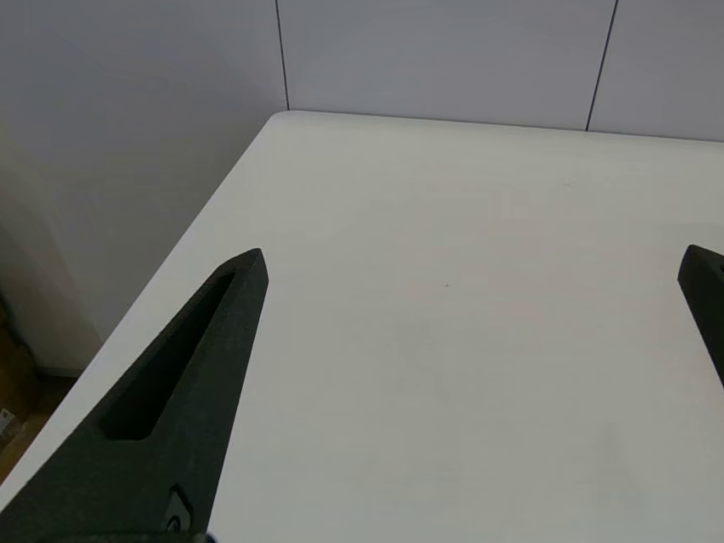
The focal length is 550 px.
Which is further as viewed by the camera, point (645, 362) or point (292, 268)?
point (292, 268)

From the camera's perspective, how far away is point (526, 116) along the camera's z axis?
0.679 m

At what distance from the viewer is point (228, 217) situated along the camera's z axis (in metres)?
0.523

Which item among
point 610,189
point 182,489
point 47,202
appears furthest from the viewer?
point 47,202

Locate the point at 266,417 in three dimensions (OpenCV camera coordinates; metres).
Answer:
(-0.057, 0.090, 0.349)

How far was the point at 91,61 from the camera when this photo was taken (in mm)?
716

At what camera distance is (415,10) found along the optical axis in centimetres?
62.3

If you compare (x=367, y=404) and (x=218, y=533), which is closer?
(x=218, y=533)

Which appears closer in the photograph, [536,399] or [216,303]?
[216,303]

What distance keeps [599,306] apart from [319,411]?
0.237 metres

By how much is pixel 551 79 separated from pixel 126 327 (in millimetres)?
534

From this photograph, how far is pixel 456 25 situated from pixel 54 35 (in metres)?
0.468

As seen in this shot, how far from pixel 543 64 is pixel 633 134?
0.155 metres

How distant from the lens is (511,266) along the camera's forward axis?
0.463 m

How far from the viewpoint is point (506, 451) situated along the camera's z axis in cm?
32.3

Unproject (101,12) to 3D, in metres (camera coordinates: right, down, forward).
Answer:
(-0.290, -0.293, 0.676)

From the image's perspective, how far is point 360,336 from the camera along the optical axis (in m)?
0.402

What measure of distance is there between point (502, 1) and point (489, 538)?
21.82 inches

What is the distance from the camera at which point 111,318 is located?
100.3cm

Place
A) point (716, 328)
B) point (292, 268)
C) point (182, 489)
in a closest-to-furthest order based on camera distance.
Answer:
point (182, 489) → point (716, 328) → point (292, 268)

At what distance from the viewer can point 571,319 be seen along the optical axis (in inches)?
16.23

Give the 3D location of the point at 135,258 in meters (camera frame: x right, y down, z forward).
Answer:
(-0.345, -0.019, 0.908)

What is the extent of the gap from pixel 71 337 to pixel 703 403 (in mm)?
1026
